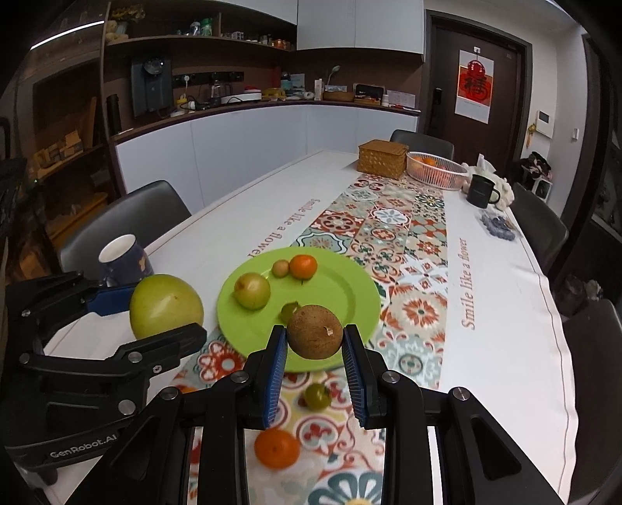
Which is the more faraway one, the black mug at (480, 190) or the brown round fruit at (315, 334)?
The black mug
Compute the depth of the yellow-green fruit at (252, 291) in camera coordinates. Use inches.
Approximately 11.5 inches
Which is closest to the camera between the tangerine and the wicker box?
The tangerine
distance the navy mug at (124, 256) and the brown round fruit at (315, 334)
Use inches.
Approximately 13.5 inches
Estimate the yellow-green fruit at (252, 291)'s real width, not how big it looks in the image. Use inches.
Approximately 1.9 inches
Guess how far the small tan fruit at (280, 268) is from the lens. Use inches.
Approximately 14.0 inches
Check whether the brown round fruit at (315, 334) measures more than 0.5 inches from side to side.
Yes
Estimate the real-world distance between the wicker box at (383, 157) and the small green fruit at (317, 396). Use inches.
Approximately 30.4 inches
